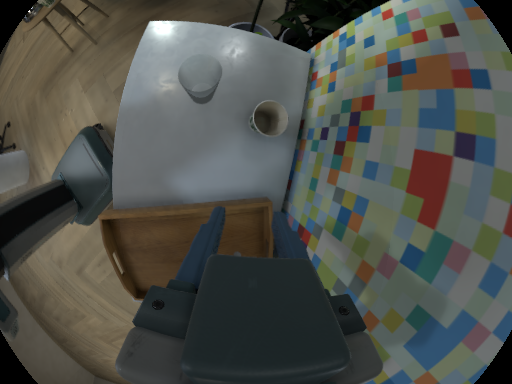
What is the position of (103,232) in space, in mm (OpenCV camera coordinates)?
(-391, 104, 320)

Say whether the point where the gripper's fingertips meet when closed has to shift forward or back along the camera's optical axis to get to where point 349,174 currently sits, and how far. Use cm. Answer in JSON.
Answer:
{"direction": "forward", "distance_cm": 10.9}

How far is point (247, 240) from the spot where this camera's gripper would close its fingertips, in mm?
335

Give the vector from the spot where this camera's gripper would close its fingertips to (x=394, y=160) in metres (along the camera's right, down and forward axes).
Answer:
(0.200, -0.068, 0.021)

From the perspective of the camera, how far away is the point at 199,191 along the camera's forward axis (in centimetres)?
41.8

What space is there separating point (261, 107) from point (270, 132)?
0.201 feet

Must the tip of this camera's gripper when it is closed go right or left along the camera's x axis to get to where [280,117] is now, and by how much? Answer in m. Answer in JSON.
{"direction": "right", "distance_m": 0.061}

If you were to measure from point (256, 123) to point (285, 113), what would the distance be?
0.088m

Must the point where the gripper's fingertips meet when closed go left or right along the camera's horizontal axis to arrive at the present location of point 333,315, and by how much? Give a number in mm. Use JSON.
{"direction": "right", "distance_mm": 24}

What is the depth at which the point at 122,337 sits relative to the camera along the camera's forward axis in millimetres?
1306

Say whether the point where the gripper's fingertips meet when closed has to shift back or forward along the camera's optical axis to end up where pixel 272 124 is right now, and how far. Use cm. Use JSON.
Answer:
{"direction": "forward", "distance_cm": 23.3}

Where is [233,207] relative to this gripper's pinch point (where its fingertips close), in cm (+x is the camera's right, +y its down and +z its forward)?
(-4.6, 1.2, 23.8)

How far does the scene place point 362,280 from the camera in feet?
0.691

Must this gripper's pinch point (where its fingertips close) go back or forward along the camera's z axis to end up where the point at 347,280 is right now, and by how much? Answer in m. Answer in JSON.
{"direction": "forward", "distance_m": 0.073}

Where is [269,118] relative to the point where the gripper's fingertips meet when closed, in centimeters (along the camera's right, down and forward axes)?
(4.0, -20.5, 23.8)

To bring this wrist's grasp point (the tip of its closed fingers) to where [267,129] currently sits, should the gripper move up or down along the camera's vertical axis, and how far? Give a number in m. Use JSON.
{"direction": "up", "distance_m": 0.178}

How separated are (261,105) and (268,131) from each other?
2.96 inches

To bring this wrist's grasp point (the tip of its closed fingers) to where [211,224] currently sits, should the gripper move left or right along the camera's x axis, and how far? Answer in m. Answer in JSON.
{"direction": "left", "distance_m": 0.026}

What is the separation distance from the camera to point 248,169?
43.6 centimetres

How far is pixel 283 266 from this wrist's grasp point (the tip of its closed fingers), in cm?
12.3
